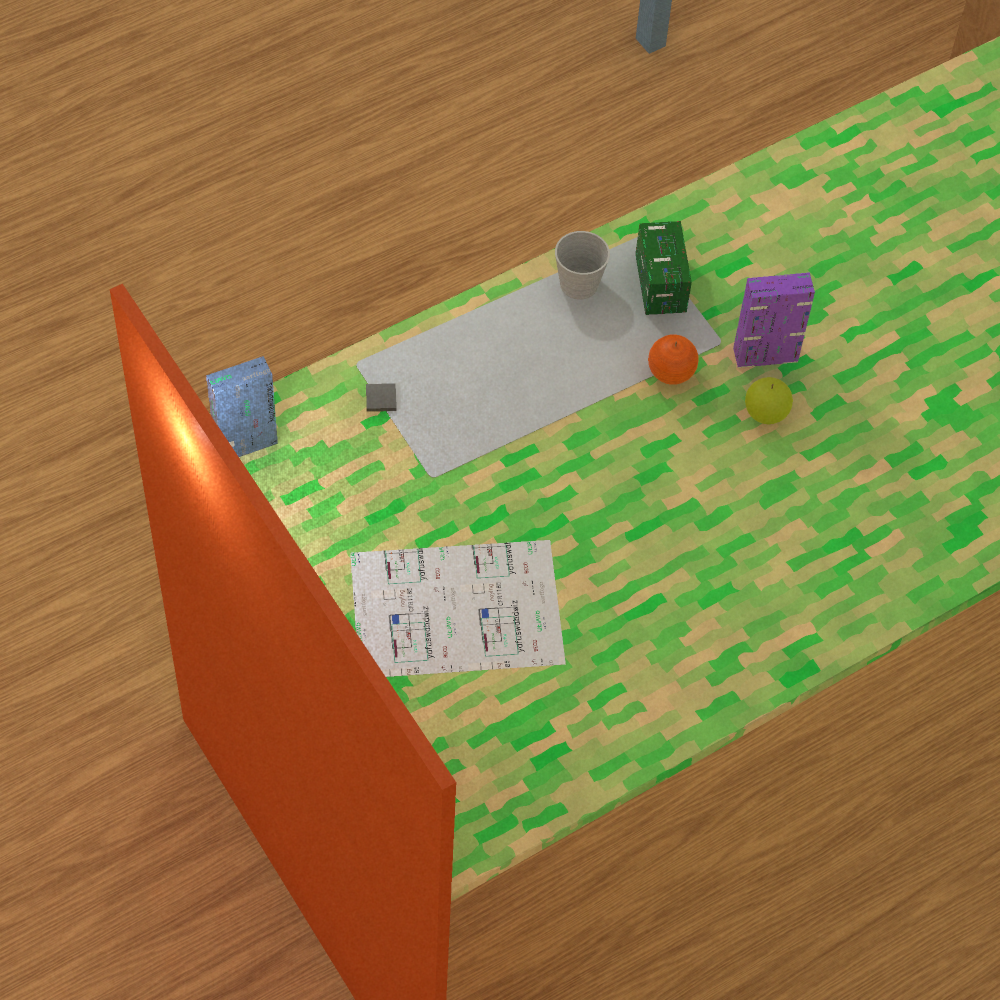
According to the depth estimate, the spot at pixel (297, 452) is 3.58 m from the camera.
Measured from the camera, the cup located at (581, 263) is 3.77 m away.
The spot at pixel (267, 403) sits 3.49 m from the camera.
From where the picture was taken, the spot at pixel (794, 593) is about 3.48 m away.
